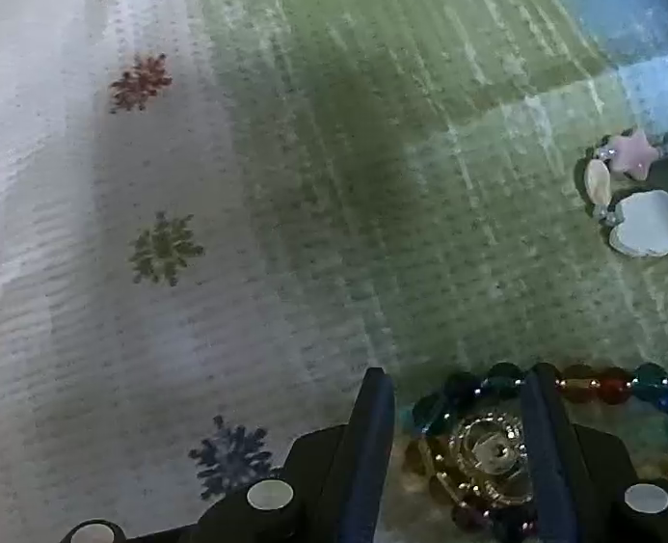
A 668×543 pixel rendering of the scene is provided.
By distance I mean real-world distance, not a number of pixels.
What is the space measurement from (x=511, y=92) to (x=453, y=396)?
3.22 inches

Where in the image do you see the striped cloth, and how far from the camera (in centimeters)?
[304, 13], 16.7 centimeters

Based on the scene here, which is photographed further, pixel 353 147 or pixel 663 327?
pixel 353 147

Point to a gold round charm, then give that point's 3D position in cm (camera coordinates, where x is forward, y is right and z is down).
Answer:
(492, 456), at (13.1, 3.6, 4.4)

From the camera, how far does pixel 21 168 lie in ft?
0.565

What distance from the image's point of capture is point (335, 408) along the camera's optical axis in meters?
0.139

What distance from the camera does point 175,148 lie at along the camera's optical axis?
0.534ft

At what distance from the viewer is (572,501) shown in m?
0.074

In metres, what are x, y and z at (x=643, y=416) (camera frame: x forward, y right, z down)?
(0.126, 0.073, 0.036)

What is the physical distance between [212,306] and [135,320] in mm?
23

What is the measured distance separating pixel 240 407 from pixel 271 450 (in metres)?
0.013

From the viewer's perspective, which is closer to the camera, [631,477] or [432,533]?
[631,477]

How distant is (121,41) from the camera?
17.7 cm

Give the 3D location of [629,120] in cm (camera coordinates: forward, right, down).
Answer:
(14.2, 7.9, -4.1)

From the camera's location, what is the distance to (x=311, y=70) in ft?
0.531

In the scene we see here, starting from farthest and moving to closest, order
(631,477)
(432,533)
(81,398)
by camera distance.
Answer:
(81,398), (432,533), (631,477)

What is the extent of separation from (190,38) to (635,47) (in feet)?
0.443

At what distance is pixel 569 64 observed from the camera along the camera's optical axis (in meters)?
0.148

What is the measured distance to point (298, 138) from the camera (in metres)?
0.157
